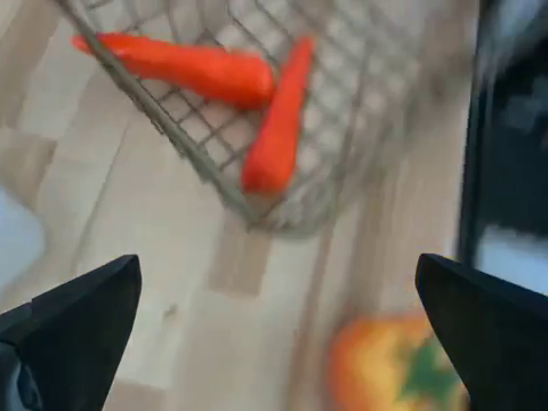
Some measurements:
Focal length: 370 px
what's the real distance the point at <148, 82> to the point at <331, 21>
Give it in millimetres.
175 millimetres
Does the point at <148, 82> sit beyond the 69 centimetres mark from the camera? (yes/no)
no
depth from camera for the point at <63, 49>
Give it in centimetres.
28.9 centimetres
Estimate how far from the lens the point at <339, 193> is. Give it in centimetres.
29.5 centimetres
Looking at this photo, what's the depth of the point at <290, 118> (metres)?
0.268 metres
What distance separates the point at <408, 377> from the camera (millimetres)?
203 millimetres
